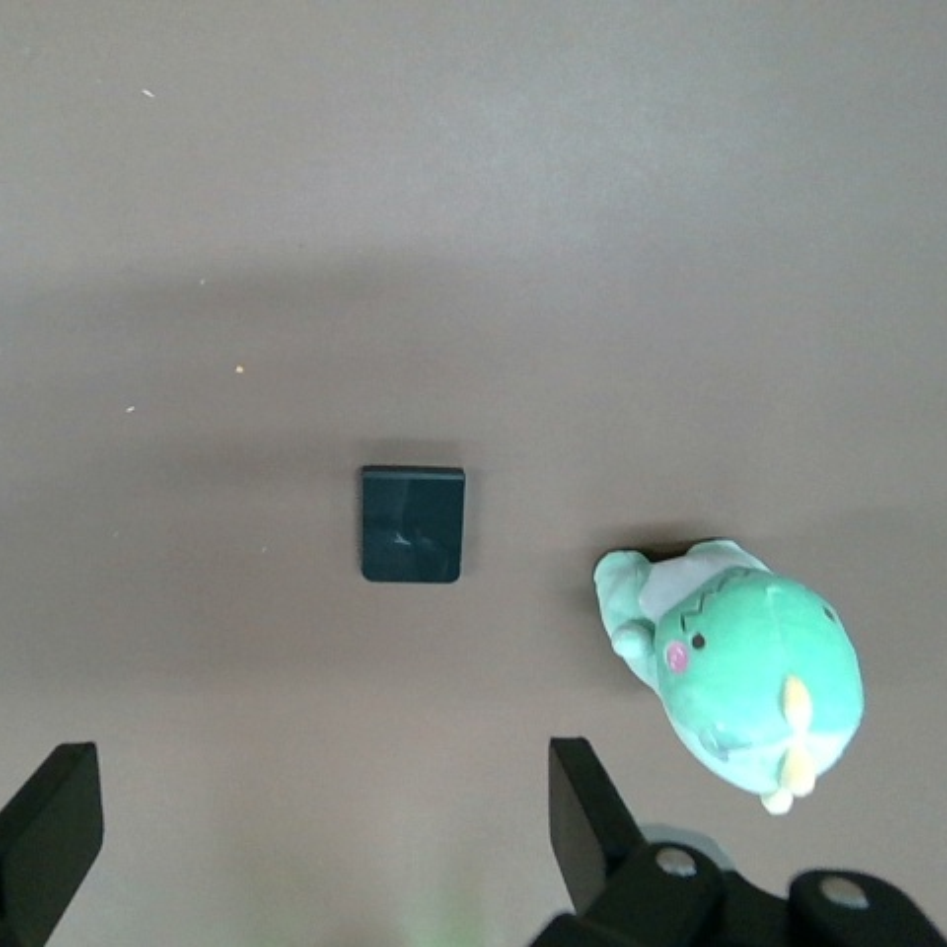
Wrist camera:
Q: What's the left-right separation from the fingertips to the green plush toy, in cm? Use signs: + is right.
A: 20.3
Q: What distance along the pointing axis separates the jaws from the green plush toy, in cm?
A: 21.8
